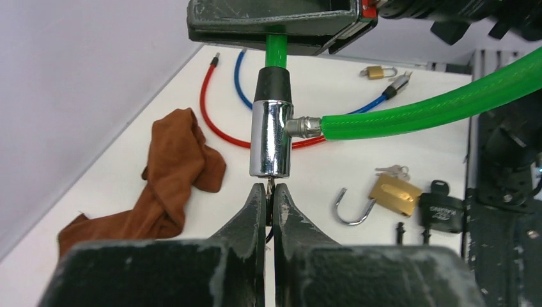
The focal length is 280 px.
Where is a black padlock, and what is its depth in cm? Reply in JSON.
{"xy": [441, 207], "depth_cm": 39.5}
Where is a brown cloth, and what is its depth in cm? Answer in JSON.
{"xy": [185, 163], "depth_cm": 52.9}
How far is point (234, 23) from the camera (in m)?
0.134
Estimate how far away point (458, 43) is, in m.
0.622
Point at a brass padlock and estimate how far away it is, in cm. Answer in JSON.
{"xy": [395, 194], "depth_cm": 42.9}
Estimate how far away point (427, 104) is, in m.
0.112
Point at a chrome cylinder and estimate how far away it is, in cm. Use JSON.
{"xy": [271, 111], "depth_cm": 13.7}
